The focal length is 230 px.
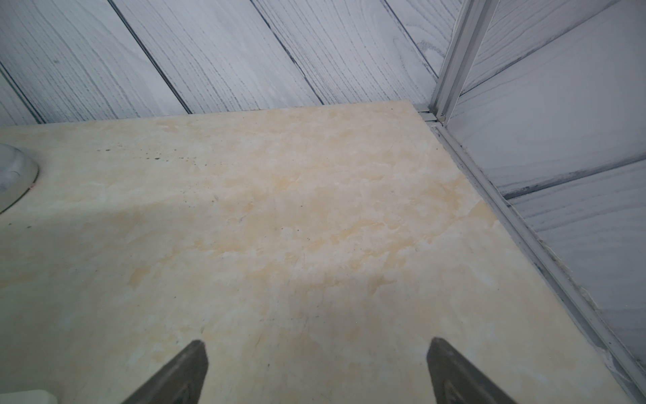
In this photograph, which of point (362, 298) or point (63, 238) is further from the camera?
point (63, 238)

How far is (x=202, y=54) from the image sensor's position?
324 millimetres

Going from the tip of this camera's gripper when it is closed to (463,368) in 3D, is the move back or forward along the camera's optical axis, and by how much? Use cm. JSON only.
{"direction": "back", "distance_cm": 2.4}

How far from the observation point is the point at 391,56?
0.341 meters

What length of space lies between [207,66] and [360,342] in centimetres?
38.9

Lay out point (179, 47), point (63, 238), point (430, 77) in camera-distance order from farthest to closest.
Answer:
point (430, 77)
point (179, 47)
point (63, 238)

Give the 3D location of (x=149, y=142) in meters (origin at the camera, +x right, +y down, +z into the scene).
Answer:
(-0.231, -0.091, 0.308)

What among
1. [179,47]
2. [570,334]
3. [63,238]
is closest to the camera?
[570,334]

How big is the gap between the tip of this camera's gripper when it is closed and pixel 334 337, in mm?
78

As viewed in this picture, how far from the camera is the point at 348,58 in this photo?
33.9 cm

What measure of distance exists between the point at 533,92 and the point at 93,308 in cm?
50.6

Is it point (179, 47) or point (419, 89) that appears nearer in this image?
point (179, 47)

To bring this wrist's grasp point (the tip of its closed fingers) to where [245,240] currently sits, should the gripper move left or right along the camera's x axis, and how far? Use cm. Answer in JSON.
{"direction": "left", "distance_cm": 7.1}

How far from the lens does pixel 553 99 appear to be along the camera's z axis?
0.862 ft

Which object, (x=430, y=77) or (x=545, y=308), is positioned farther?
(x=430, y=77)

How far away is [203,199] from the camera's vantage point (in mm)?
247

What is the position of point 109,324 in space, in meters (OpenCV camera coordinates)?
(-0.159, 0.077, 0.171)

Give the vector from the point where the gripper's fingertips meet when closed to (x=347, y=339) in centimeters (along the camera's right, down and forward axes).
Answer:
(2.0, 3.4, 7.0)

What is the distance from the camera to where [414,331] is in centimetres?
16.7

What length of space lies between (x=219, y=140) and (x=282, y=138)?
87 mm

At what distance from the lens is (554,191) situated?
253 millimetres

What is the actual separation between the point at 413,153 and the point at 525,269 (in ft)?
0.540

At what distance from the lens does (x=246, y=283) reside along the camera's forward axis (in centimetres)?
18.9

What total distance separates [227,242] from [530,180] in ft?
1.158

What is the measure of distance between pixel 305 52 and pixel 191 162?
218 mm

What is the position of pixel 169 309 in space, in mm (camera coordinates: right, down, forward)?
(-118, 69, 177)

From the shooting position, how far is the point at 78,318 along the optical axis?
0.174m
